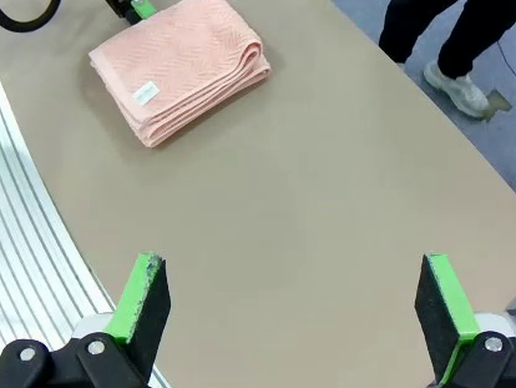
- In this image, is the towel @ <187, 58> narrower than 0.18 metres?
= nope
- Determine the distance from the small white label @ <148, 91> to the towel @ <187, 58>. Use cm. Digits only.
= 8.2
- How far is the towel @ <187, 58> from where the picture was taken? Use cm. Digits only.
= 69.5
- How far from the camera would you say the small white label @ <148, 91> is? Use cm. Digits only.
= 66.8
